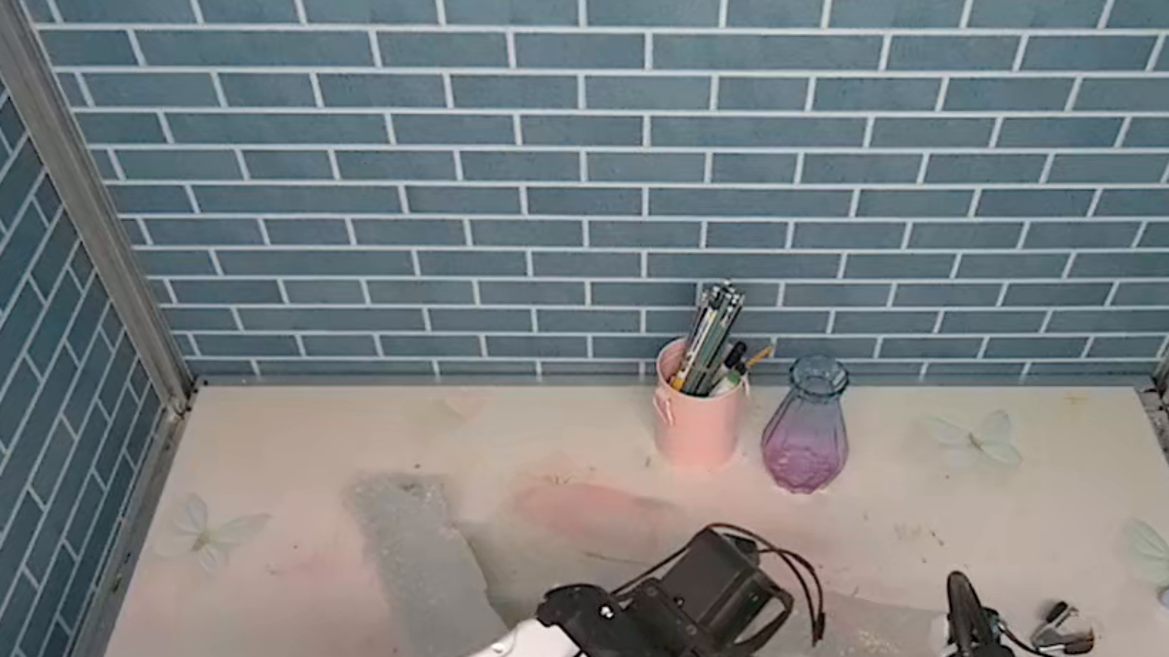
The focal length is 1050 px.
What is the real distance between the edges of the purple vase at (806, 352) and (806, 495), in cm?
15.5
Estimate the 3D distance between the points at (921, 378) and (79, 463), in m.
0.947
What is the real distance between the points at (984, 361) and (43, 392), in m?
1.017
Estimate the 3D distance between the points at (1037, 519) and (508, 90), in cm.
69.5
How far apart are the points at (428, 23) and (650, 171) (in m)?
0.249
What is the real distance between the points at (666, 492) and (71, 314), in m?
0.637
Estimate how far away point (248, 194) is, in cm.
107.3
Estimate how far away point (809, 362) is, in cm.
106.5
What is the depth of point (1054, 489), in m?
1.163
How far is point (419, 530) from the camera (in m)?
1.023
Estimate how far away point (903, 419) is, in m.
1.207
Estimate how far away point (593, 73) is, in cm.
97.4
